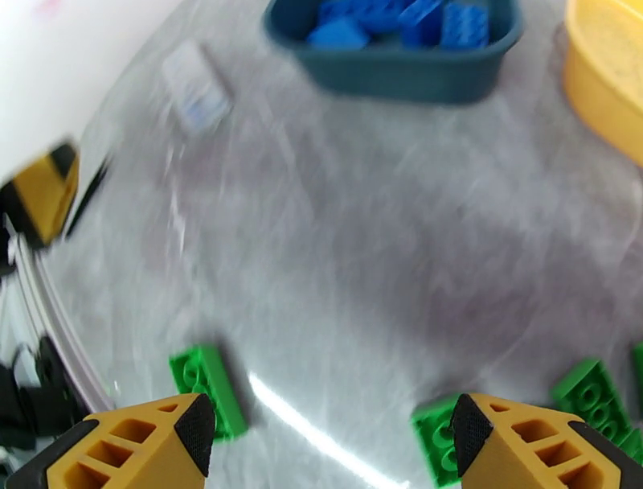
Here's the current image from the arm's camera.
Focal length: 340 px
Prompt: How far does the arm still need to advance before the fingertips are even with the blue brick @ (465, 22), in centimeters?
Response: Roughly 18.0 cm.

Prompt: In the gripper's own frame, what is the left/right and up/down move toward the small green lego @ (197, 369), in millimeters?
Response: It's 85 mm to the left and 71 mm down.

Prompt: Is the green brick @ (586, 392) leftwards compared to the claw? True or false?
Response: false

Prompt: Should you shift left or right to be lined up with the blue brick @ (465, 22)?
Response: The blue brick @ (465, 22)? right.

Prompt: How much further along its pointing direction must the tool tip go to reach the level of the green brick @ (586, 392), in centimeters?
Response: About 1.9 cm.

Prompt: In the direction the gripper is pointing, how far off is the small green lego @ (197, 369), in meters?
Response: 0.077 m from the fingertips.

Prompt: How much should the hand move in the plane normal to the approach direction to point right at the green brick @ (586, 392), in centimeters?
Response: Aligning the claw with the green brick @ (586, 392) in the gripper frame takes 13.7 cm to the right and 4.4 cm down.

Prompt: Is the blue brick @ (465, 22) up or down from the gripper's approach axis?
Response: In gripper coordinates, the vertical direction toward the blue brick @ (465, 22) is up.

